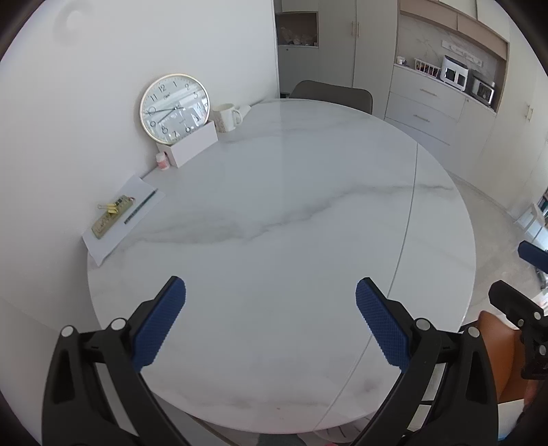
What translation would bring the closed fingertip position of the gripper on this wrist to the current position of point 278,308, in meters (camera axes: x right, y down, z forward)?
(0.015, 0.114, 0.221)

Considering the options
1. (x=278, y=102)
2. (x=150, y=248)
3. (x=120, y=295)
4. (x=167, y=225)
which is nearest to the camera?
(x=120, y=295)

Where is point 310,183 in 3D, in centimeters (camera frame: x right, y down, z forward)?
(10.8, -10.8, 54.8)

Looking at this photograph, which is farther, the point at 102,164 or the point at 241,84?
the point at 241,84

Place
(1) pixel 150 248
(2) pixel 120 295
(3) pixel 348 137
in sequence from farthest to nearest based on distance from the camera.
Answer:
1. (3) pixel 348 137
2. (1) pixel 150 248
3. (2) pixel 120 295

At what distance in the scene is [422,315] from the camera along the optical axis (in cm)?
30.4

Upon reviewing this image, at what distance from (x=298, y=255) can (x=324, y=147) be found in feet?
1.381

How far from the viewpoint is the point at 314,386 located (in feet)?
0.851

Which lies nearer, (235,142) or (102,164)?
(102,164)

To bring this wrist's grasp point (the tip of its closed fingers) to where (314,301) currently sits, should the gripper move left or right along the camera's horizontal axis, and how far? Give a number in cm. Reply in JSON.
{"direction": "right", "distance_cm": 7.9}

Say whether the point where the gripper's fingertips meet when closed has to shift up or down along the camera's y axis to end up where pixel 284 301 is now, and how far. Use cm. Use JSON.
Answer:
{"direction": "down", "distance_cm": 10.4}

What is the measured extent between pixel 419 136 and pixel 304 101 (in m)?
1.606

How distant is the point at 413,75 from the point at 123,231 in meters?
2.407

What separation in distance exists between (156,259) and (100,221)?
29.9cm

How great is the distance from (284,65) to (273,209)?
2.333 metres

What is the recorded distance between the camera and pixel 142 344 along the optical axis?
0.063 m

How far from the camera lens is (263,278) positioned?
0.390 m

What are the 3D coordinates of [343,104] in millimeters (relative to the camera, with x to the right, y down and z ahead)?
(380, -615, 918)

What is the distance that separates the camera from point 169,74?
1.723ft

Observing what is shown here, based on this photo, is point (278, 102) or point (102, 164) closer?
point (102, 164)

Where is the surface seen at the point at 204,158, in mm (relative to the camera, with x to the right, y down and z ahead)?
(-219, -218, 660)

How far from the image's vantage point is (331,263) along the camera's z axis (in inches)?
15.69

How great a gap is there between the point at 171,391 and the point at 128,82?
2.580ft

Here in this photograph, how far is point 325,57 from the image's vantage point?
5.397ft

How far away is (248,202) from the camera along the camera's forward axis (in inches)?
20.28

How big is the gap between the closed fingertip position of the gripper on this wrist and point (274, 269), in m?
0.275

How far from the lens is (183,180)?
0.593 meters
